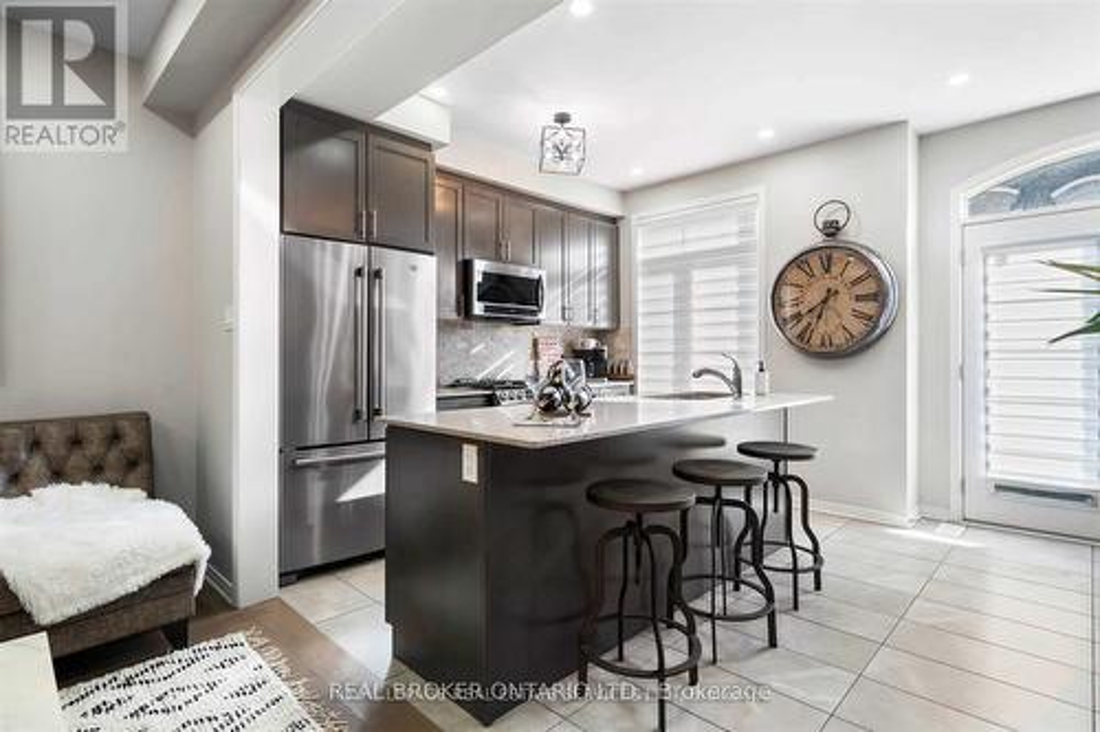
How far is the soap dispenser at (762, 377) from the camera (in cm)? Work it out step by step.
Edges: (762, 359), (762, 396)
Real size ≈ 22.4 cm
Size in the image = 396 - 359 = 37 px
Focal length ≈ 560 px
Distance from the camera = focal length · real size / size in the image = 560 · 22.4 / 37 = 339.0 cm
